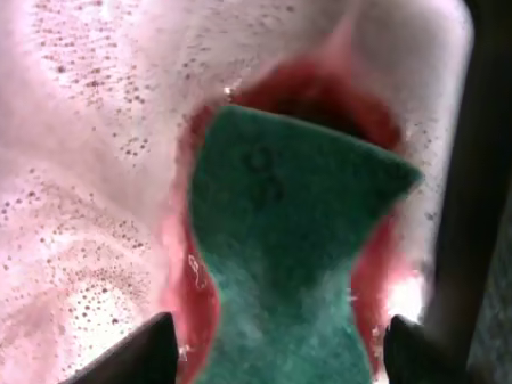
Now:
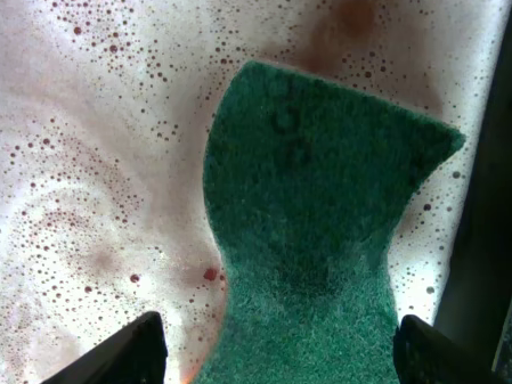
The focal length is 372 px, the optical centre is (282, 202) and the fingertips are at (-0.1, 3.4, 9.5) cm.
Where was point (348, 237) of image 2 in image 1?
[319, 267]
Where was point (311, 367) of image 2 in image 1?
out of view
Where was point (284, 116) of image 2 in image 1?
[258, 156]
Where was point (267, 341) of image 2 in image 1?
[250, 364]
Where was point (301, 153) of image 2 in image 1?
[275, 190]
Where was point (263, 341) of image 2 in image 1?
[247, 364]
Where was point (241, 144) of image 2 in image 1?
[220, 182]
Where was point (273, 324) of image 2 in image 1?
[254, 349]
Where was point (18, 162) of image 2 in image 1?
[12, 218]
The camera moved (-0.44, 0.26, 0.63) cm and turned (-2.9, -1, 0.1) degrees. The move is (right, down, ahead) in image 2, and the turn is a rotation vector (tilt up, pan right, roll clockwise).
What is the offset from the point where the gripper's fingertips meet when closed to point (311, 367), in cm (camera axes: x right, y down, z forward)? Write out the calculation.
In image 1: out of view, so can't triangulate
Estimated depth ≈ 10.9 cm
Right of the camera = (x - centre x) * depth / focal length = (311 - 282) * 10.9 / 372 = 0.8 cm
Down from the camera = (y - centre y) * depth / focal length = (367 - 202) * 10.9 / 372 = 4.8 cm
Offset = (right, down, depth) - fingertips = (0.8, 4.8, 10.9) - (-0.1, 3.4, 9.5) = (0.9, 1.4, 1.4) cm
Would closing now pinch that exact spot? no
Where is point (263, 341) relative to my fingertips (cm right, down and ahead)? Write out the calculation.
In image 1: (247, 364)
Lens distortion: small, but the point shifts too little to triangulate reliably
Estimated depth ≈ 11.0 cm
Right of the camera = (x - centre x) * depth / focal length = (263 - 282) * 11.0 / 372 = -0.6 cm
Down from the camera = (y - centre y) * depth / focal length = (341 - 202) * 11.0 / 372 = 4.1 cm
Offset = (right, down, depth) - fingertips = (-0.6, 4.1, 11.0) - (-0.1, 3.4, 9.5) = (-0.5, 0.7, 1.5) cm
Would closing now pinch that exact spot? maybe
